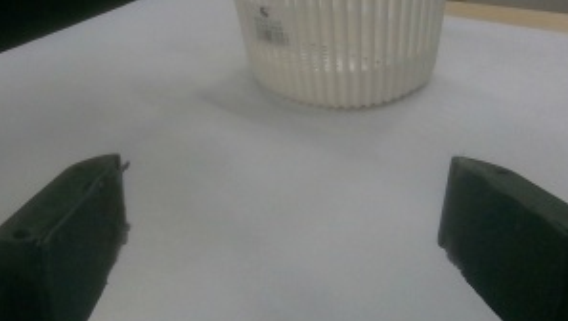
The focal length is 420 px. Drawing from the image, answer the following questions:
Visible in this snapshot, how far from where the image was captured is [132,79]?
37.4 centimetres

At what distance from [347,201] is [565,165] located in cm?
11.7

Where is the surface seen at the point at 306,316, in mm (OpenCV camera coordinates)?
(9, 64, 176)

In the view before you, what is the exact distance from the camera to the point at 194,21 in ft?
1.583

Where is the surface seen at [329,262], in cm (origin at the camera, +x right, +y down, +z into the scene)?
(2.1, 4.7, 19.6)

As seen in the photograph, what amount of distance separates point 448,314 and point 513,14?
1.251 ft

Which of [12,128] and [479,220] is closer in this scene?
[479,220]

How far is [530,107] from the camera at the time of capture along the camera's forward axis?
0.917 feet

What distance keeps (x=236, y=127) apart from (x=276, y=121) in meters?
0.029

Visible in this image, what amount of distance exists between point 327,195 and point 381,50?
0.104 meters

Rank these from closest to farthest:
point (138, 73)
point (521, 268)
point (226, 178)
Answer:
point (521, 268)
point (226, 178)
point (138, 73)

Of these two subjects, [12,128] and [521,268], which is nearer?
[521,268]

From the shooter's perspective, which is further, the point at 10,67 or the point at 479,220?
the point at 10,67

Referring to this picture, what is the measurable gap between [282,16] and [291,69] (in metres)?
0.038

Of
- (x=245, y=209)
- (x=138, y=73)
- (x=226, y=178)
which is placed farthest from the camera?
(x=138, y=73)

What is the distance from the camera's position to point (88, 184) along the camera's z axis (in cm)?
7.7

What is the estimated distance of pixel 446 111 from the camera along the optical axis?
285 millimetres

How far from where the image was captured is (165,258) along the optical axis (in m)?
0.205

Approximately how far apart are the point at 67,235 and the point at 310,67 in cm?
23.2

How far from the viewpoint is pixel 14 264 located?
0.060m

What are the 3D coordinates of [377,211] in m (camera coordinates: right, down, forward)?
(0.047, 0.026, 0.219)

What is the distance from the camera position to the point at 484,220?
0.282 ft

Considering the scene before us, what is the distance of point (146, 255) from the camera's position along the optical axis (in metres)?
0.208
